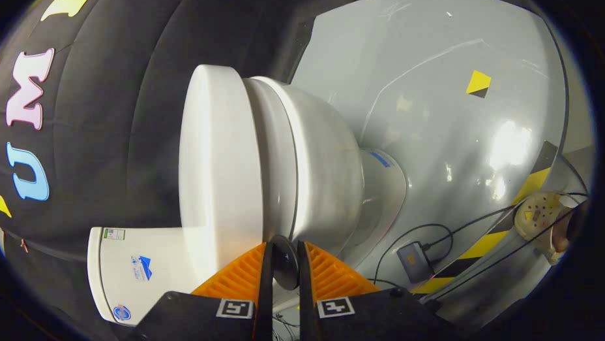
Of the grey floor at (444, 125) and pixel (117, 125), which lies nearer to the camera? It looks like the grey floor at (444, 125) is nearer.
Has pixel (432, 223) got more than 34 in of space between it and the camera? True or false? False
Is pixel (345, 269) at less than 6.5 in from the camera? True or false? True
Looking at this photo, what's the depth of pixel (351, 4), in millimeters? It's 508 mm away.
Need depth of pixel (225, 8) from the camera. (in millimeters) Roughly 516 mm from the viewpoint.
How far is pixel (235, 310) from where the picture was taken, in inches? It's roughly 2.6 in from the lens.
